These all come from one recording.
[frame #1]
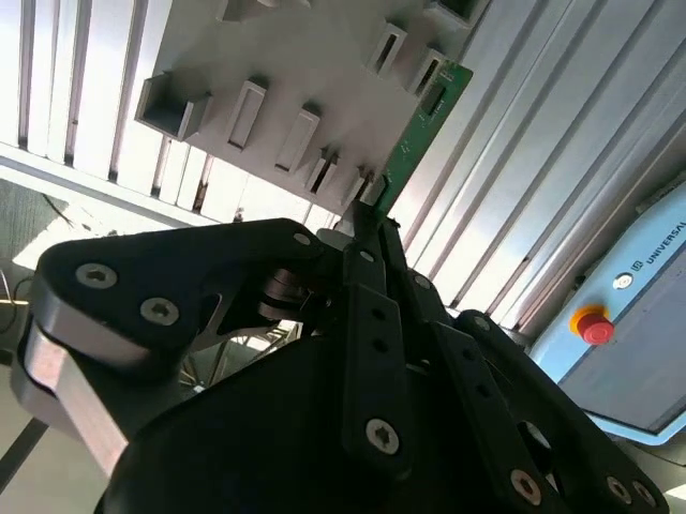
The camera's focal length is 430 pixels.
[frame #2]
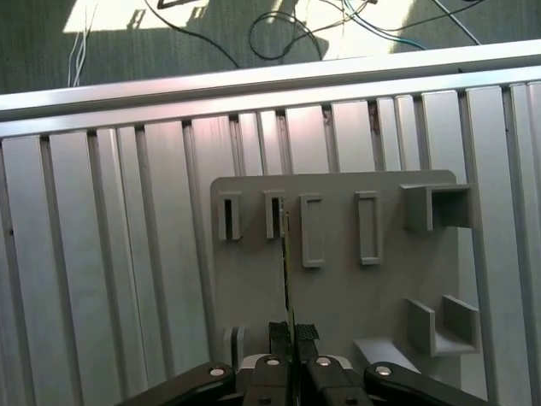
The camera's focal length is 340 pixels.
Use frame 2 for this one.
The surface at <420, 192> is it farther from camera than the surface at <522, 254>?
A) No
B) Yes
A
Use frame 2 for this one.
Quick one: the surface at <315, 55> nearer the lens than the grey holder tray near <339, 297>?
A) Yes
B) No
B
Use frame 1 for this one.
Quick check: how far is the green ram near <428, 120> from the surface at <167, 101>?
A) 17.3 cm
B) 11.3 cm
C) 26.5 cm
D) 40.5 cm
C
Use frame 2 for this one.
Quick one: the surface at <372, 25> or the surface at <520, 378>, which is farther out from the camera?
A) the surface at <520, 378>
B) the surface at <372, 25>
B
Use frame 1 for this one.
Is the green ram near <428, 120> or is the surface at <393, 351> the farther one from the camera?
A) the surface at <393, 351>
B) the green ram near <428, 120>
B
